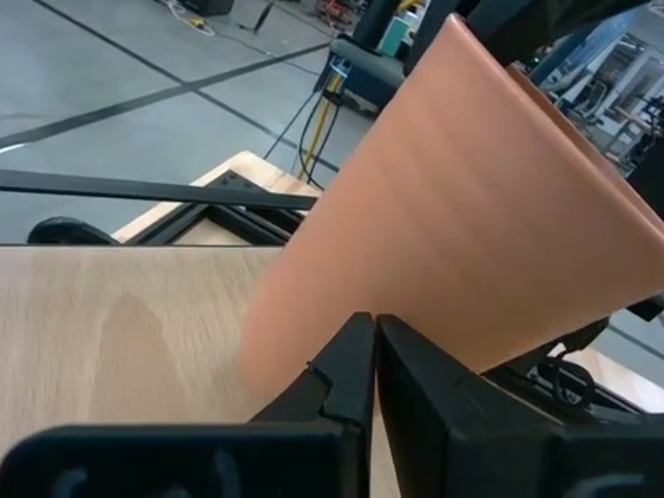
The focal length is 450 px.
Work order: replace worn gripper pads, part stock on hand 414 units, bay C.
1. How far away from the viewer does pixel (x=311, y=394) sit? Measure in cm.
6.5 cm
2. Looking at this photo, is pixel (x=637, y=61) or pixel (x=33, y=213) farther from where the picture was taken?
Pixel (x=637, y=61)
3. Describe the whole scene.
A wrist or gripper camera looks past black gripper fingers at a tilted orange-brown cup on a light wooden table. Behind it are black frame pieces, cables and a grey floor with dark lines. The background looks like a workshop or lab with assorted equipment.
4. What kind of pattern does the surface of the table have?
Light wood grain
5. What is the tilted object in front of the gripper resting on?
The tilted cup is resting on the wooden tabletop.
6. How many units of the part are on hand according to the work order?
414 units
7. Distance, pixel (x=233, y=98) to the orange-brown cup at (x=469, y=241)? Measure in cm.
280.0 cm
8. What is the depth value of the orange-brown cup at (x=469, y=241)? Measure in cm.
9.6 cm
